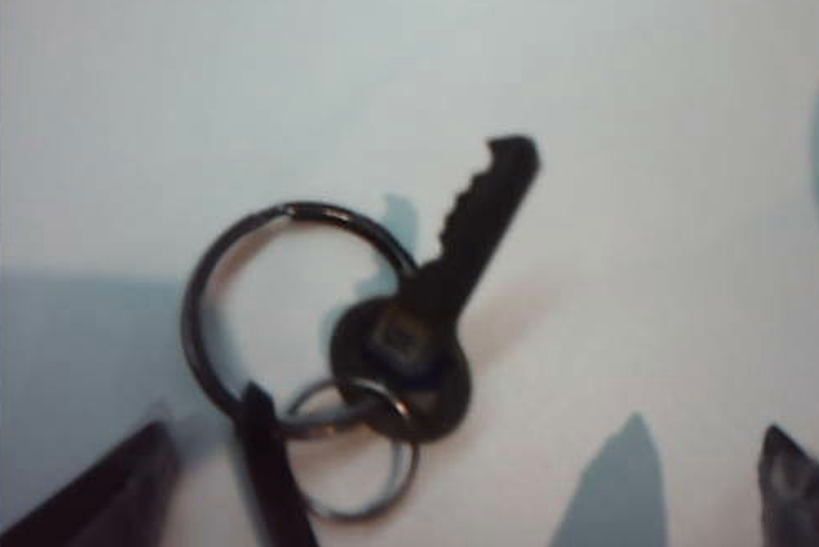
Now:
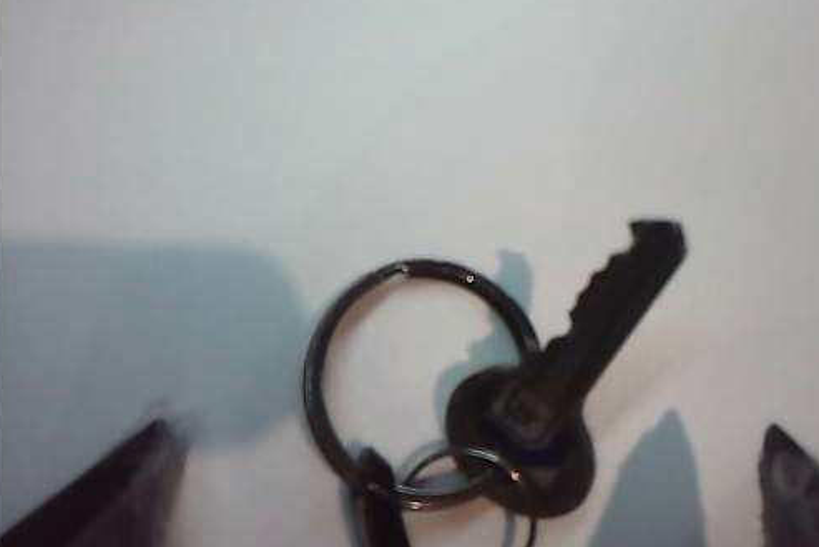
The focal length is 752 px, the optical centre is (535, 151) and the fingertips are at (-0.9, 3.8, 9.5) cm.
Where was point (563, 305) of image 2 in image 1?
[434, 230]
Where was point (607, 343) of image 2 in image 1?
[475, 261]
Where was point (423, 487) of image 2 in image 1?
[305, 416]
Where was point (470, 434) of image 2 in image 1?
[354, 367]
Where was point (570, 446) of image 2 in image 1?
[447, 367]
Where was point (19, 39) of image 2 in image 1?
out of view
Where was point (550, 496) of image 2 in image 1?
[430, 420]
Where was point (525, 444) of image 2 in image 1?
[405, 370]
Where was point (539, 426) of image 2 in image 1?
[416, 349]
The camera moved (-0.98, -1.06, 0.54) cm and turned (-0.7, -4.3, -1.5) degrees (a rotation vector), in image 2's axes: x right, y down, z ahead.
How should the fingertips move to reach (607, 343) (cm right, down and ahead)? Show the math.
Match in image 1: (475, 261)
Lens distortion: small
Corrected for the turn = (475, 261) rotated by (0.7, 4.3, 1.5) degrees = (529, 250)
Shift in y = 250 - 343 = -93 px
Pixels from centre = 250 - 151 = 99 px
Depth = (focal length · move down - pixels from centre · move ahead) / shift = (752 · (-1.06) - 99 · 0.54) / (-93) = (-797.12 - 53.46) / (-93) = -850.58 / (-93) = 9.1 cm
Right of the camera = (x - centre x) · depth / focal length = (607 - 535) · 9.1 / 752 = 0.9 cm
Down from the camera = (y - centre y) · depth / focal length = (343 - 151) · 9.1 / 752 = 2.3 cm
Offset = (right, down, depth) - fingertips = (0.9, 2.3, 9.1) - (-0.9, 3.8, 9.5) = (1.8, -1.5, -0.4) cm
Would closing now pinch that exact spot? maybe
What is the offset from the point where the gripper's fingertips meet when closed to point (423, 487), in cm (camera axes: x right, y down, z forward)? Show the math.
Match in image 1: (305, 416)
Lens distortion: small
Corrected for the turn = (305, 416) rotated by (0.7, 4.3, 1.5) degrees = (360, 395)
Shift in y = 395 - 487 = -92 px
Pixels from centre = 395 - 151 = 244 px
Depth = (focal length · move down - pixels from centre · move ahead) / shift = (752 · (-1.06) - 244 · 0.54) / (-92) = (-797.12 - 131.76) / (-92) = -928.88 / (-92) = 10.1 cm
Right of the camera = (x - centre x) · depth / focal length = (423 - 535) · 10.1 / 752 = -1.5 cm
Down from the camera = (y - centre y) · depth / focal length = (487 - 151) · 10.1 / 752 = 4.5 cm
Offset = (right, down, depth) - fingertips = (-1.5, 4.5, 10.1) - (-0.9, 3.8, 9.5) = (-0.6, 0.7, 0.6) cm
Would closing now pinch that exact spot? yes
